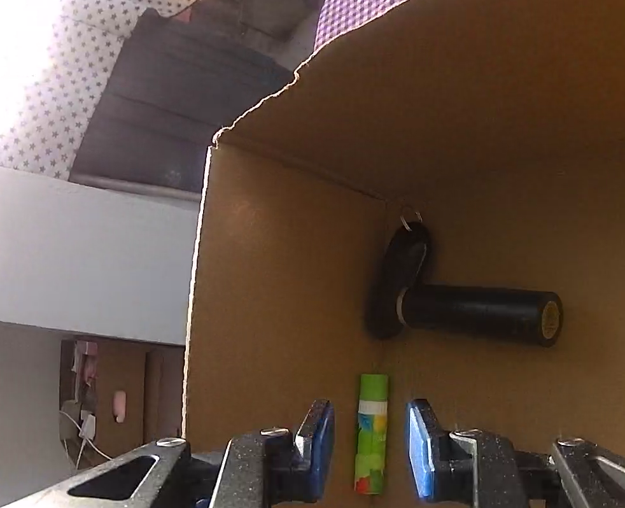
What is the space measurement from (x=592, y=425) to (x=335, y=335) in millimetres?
129

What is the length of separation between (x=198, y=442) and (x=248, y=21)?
1.618m

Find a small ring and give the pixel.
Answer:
(405, 223)

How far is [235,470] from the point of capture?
0.250 feet

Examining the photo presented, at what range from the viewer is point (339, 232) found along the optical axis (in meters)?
0.241

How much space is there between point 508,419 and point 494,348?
0.105ft

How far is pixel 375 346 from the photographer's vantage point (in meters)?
0.250

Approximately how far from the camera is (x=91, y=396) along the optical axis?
952 mm

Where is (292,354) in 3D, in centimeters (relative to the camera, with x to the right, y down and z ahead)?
(-1.0, 4.7, 22.0)

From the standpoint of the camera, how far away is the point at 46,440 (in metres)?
1.158

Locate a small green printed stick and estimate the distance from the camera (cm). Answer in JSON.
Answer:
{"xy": [373, 433], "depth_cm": 23.0}

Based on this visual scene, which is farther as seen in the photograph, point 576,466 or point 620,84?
point 620,84

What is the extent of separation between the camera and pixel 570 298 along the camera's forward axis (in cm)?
17.1

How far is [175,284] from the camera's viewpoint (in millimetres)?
924

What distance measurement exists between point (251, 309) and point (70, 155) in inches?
32.71

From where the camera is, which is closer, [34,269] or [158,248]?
[34,269]

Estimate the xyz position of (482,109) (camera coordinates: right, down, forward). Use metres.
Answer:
(0.064, -0.057, 0.172)

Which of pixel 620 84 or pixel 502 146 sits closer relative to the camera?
pixel 620 84

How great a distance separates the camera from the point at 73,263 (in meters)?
0.801
